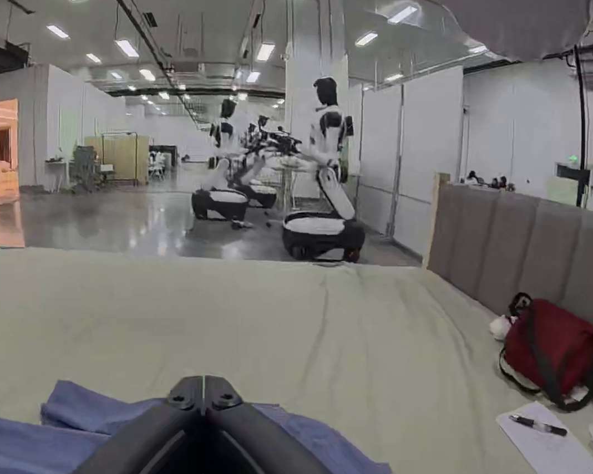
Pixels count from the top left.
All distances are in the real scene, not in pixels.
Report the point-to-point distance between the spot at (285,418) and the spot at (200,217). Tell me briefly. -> Around 3.65 meters, point to point.
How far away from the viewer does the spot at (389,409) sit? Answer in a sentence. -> I'd estimate 0.46 meters.
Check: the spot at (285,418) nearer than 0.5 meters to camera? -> yes
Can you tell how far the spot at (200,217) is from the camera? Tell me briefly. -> Close to 3.81 meters.
